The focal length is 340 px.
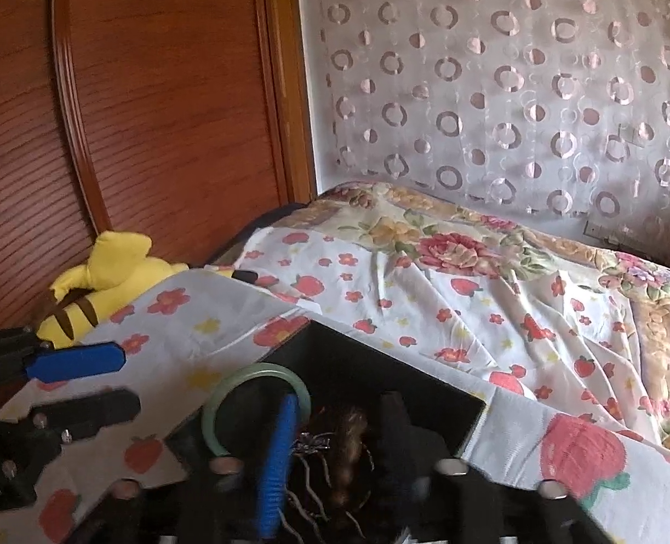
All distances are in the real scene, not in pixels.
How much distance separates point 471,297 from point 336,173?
5.499 feet

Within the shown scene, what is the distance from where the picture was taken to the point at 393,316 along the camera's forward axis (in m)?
0.725

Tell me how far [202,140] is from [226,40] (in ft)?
1.168

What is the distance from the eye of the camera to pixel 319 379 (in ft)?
0.762

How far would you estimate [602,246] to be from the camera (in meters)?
1.460

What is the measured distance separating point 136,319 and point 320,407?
0.263 m

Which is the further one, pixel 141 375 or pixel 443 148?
pixel 443 148

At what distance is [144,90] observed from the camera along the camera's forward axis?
69.5cm

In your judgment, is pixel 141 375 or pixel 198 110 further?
pixel 198 110

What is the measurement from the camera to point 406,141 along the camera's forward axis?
1.873 metres

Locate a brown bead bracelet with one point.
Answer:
[349,458]

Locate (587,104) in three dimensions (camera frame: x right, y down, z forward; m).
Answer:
(1.239, -0.901, 1.188)

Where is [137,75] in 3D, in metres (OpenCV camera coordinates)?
(-0.507, -0.534, 0.660)

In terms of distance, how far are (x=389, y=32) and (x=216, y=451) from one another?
2.068 meters

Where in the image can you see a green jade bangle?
[251,374]

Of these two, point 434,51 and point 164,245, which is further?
point 434,51

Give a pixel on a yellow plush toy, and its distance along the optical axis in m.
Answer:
(110, 283), 0.573 m

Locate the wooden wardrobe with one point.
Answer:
[66, 113]

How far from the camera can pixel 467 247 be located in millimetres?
972

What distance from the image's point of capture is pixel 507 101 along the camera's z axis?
1436 millimetres

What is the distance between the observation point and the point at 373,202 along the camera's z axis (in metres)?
1.179
